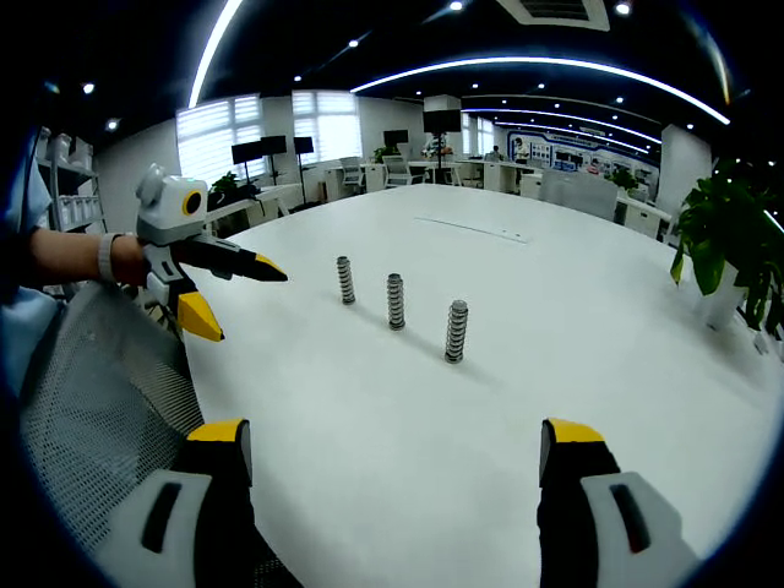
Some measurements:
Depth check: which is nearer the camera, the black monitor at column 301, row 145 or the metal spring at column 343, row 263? metal spring
